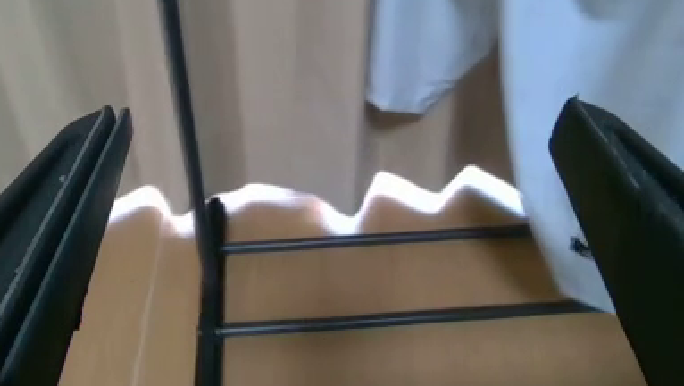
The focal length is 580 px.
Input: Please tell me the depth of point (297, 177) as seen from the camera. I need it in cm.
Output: approximately 102.9 cm
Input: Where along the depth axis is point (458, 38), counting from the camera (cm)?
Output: approximately 80.4 cm
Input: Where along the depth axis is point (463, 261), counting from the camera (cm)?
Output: approximately 98.9 cm
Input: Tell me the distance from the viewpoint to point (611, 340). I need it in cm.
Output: approximately 89.7 cm
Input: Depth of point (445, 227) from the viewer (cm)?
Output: approximately 104.0 cm
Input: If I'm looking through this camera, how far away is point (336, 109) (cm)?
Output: approximately 87.4 cm
